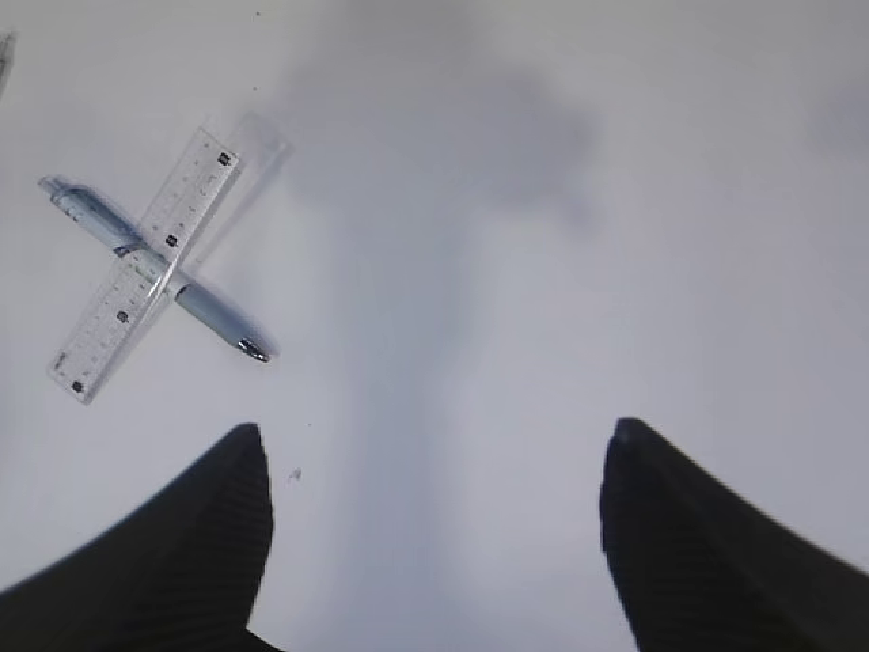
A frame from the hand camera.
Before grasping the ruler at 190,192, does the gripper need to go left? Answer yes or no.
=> Yes
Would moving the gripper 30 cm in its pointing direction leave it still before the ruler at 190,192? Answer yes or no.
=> No
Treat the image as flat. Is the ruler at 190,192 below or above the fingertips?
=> Above
